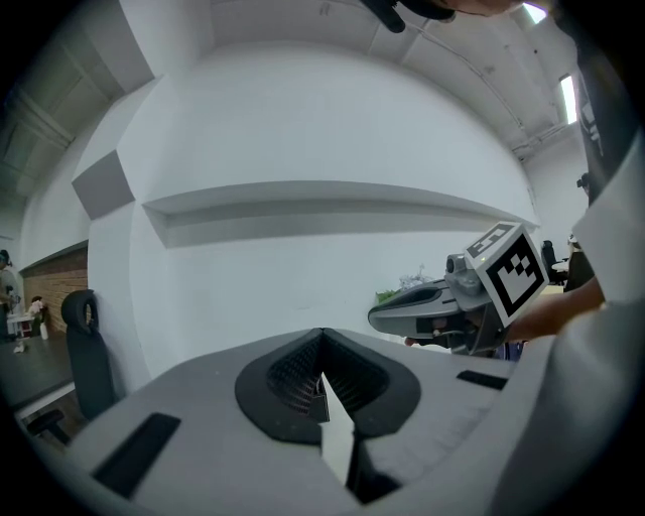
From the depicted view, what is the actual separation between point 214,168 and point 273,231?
1.011 ft

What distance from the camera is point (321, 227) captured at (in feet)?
2.014

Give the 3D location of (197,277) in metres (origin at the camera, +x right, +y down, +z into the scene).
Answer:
(-0.500, 0.090, 0.504)

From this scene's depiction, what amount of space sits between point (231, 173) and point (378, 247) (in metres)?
0.631

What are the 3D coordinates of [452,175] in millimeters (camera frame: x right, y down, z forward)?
(656, -403, 577)

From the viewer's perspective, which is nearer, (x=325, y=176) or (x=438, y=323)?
(x=438, y=323)

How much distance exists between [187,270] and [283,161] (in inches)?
22.06

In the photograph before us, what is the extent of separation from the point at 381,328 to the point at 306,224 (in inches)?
19.79

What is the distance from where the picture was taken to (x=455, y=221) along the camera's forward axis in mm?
778

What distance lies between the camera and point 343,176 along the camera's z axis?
1.530 feet

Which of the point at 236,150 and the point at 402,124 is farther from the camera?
the point at 402,124

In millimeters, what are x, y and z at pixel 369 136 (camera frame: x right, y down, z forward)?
(188, -474, 501)

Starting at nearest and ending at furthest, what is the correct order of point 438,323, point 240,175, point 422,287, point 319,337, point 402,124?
point 319,337
point 438,323
point 422,287
point 240,175
point 402,124

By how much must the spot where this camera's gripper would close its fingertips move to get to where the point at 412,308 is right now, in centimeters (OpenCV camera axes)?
(9.2, 0.6, 3.9)

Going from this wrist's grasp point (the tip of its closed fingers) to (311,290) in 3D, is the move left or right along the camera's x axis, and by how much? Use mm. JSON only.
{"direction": "left", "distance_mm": 48}

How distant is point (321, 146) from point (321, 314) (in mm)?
627

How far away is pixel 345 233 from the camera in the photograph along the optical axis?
629 millimetres

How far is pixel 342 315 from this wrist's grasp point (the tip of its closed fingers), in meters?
0.524

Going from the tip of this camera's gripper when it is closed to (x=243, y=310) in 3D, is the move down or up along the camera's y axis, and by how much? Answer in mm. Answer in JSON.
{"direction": "down", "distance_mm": 161}

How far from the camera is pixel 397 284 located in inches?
25.47

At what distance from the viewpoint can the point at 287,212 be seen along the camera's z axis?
59.3 cm

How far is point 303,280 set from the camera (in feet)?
1.905

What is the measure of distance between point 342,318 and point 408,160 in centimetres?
71.5

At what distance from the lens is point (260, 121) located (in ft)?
1.436

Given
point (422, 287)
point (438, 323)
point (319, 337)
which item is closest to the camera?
point (319, 337)

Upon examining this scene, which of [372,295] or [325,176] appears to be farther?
[372,295]

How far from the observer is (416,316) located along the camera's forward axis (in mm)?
137
